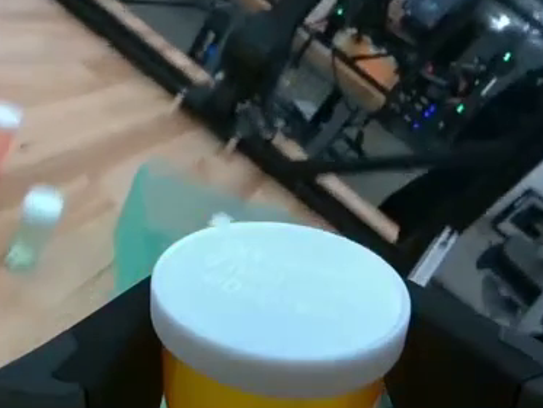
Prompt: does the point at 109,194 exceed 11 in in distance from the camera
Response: yes

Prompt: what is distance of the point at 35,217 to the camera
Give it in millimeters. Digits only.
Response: 310

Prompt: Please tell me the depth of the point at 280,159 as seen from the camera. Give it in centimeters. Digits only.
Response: 72.9

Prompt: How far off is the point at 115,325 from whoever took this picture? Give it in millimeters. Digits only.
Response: 74

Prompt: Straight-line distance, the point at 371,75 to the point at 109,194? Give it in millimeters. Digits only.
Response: 1723

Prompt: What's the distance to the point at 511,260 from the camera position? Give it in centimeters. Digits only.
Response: 237.0

